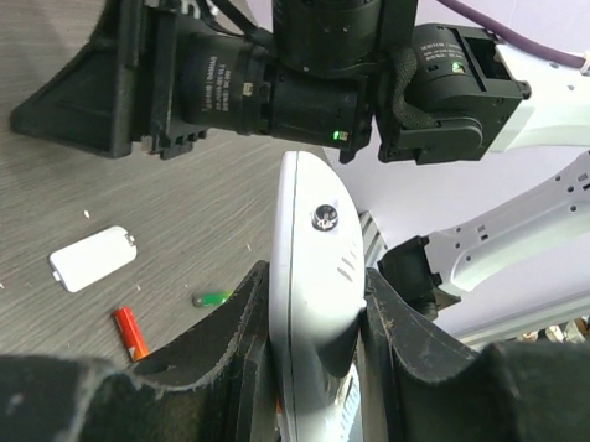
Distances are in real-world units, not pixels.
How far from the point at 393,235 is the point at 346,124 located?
63.3cm

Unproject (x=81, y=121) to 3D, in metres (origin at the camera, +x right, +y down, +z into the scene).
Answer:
(-0.125, -0.058, 0.291)

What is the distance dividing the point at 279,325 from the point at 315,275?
0.012 m

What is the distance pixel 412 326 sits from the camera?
0.092 meters

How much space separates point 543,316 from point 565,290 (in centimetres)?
5.7

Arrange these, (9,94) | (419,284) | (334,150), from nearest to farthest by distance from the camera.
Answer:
1. (9,94)
2. (419,284)
3. (334,150)

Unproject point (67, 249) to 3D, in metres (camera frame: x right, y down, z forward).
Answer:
(-0.141, 0.018, 0.312)

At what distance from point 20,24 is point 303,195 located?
0.348 meters

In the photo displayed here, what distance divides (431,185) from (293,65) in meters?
0.620

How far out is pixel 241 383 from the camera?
7.4 cm

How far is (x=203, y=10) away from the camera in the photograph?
28.8cm

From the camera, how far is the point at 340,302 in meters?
0.097

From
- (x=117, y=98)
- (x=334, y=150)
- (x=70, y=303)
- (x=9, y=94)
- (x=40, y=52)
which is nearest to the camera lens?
(x=117, y=98)

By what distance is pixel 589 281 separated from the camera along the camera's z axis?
769mm

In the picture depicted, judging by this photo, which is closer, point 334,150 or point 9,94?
point 9,94

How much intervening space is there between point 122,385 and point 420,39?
0.937 feet

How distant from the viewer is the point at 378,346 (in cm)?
8.3

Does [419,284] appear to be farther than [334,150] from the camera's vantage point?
No

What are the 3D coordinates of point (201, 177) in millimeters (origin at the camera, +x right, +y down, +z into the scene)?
(-89, -42, 473)

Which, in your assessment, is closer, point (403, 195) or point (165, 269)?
point (165, 269)

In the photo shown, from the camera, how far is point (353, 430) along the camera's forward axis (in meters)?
0.522

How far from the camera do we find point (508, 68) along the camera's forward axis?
0.917 ft

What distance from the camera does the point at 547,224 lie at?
43.7cm
